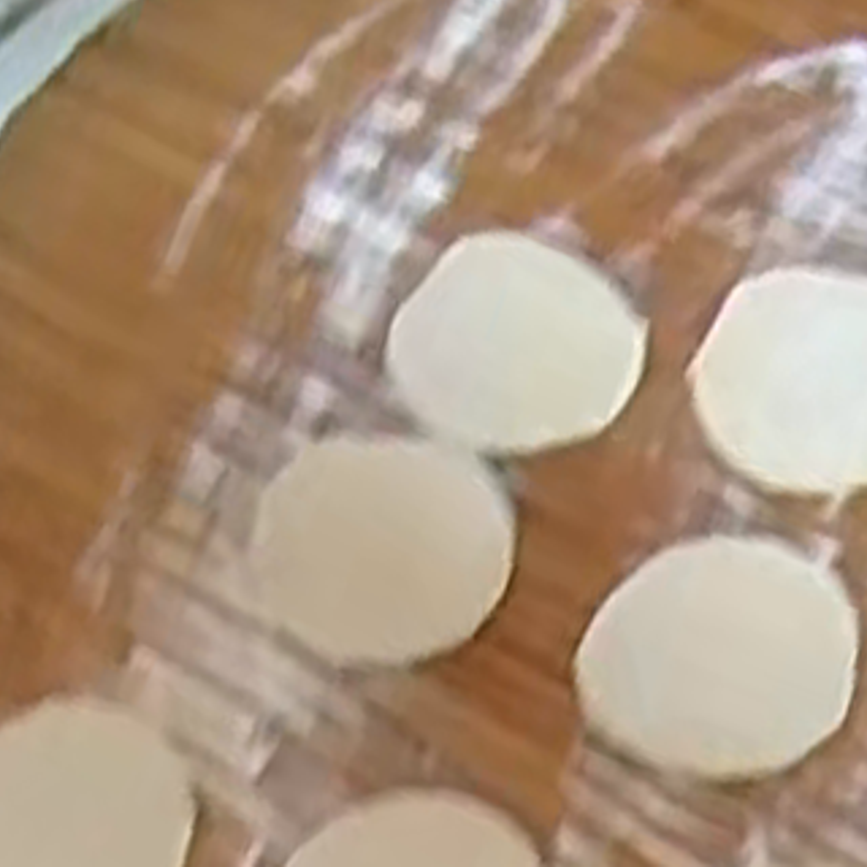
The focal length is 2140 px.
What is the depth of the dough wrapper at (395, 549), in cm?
54.3
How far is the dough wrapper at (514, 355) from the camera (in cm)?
58.0
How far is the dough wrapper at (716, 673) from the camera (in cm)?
52.5
